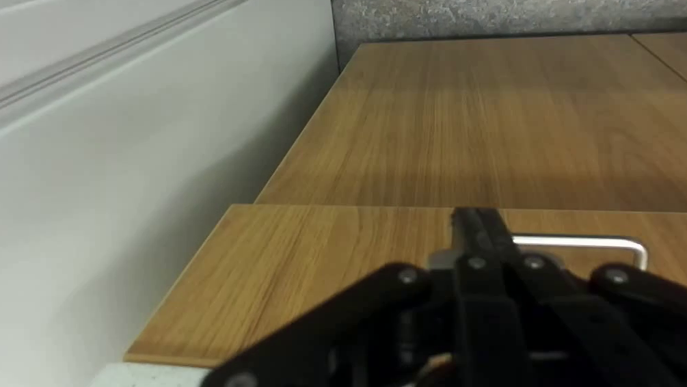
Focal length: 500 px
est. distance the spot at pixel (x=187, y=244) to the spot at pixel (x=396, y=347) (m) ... 0.39
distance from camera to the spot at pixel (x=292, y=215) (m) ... 0.37
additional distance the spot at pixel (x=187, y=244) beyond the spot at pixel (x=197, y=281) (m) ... 0.16
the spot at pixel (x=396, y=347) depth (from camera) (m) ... 0.12
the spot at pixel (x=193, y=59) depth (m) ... 0.48
